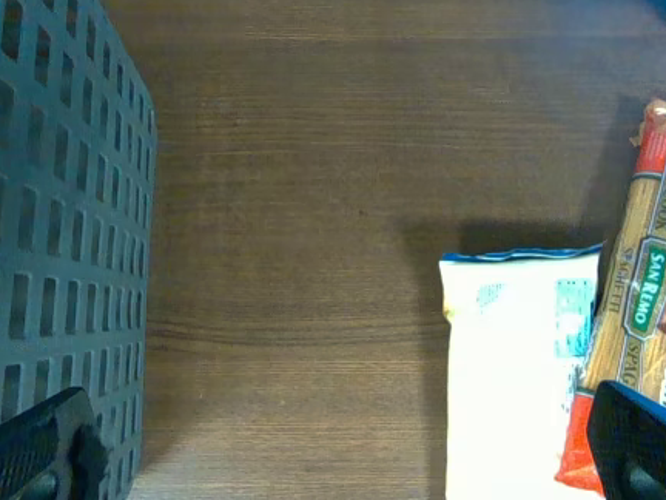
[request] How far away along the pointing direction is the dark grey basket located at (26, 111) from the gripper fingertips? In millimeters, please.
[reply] Roughly 144 millimeters.
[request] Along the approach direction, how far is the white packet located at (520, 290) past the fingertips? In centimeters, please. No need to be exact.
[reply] Roughly 26 centimeters.
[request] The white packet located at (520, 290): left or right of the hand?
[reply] Right.
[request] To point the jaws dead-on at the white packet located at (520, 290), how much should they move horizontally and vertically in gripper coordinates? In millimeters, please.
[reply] Right 132 millimeters and down 134 millimeters.
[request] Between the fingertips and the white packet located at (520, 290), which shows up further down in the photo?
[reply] The fingertips.
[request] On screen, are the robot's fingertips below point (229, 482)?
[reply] No.
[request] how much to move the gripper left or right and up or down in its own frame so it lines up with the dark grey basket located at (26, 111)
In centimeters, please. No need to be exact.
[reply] Left 14 centimeters and up 3 centimeters.
